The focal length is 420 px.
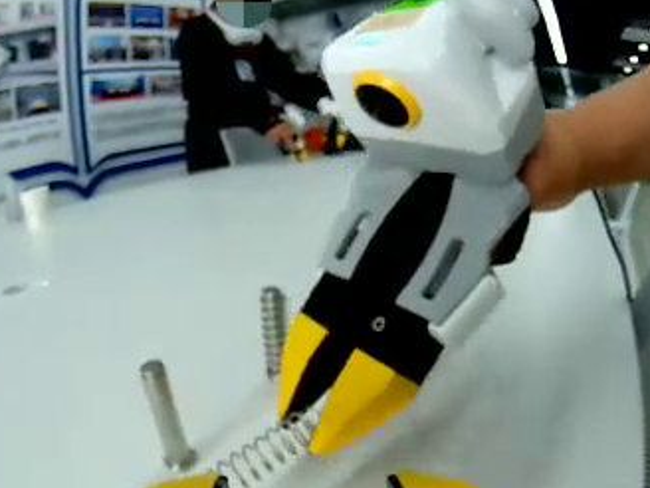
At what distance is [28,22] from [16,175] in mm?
834

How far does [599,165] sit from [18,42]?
2407 millimetres

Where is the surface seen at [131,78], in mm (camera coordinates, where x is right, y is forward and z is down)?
(-1139, 2205, -1022)

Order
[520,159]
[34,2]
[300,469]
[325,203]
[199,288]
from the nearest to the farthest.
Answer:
[520,159]
[300,469]
[199,288]
[325,203]
[34,2]

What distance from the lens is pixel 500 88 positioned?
0.132 metres

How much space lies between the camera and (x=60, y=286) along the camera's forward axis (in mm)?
413

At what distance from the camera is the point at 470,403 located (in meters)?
0.217

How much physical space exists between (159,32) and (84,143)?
87.1 cm

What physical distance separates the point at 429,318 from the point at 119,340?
255 millimetres

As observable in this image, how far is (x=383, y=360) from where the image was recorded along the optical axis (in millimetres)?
147

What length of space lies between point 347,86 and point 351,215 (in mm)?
64

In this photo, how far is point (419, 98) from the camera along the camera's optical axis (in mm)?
132

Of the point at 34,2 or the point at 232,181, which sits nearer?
the point at 232,181

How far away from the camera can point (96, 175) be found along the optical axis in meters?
2.141

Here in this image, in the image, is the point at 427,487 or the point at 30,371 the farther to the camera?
the point at 30,371

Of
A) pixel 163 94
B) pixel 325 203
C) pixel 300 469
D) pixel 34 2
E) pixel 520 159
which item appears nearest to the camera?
pixel 520 159

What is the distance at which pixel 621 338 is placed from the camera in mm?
266

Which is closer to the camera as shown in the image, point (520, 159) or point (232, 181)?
point (520, 159)

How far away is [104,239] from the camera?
1.978ft

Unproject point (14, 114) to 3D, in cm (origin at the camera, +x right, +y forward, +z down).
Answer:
(-155.9, 164.6, -70.7)

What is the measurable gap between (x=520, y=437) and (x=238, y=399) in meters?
0.160

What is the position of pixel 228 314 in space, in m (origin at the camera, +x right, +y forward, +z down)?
(-0.079, 0.336, 0.057)

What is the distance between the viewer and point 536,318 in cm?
30.8
